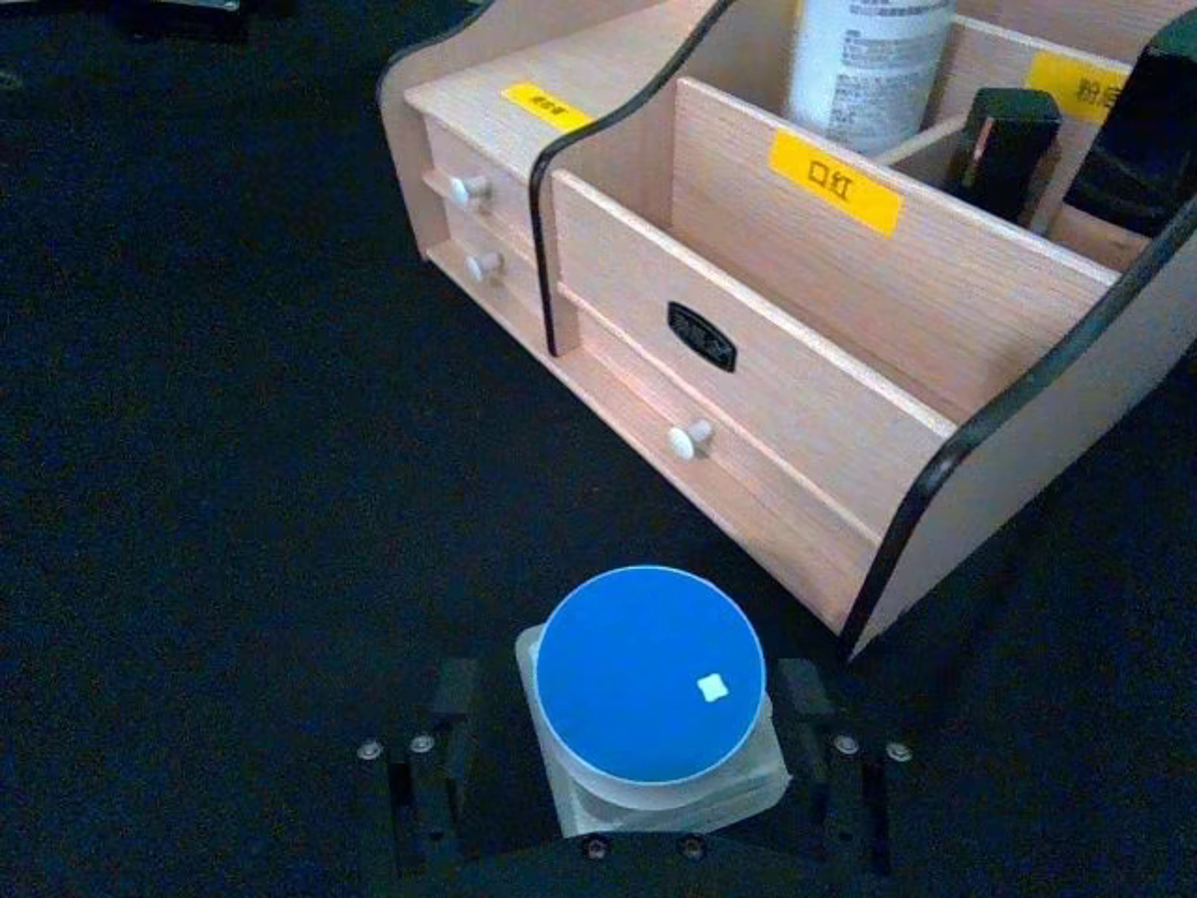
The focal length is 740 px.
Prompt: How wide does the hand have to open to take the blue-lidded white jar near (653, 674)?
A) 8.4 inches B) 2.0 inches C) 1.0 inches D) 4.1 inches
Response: B

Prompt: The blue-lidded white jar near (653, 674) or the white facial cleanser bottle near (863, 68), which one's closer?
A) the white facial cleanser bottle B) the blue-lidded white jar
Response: B

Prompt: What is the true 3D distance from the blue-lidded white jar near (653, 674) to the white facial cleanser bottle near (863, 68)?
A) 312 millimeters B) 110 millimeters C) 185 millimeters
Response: C

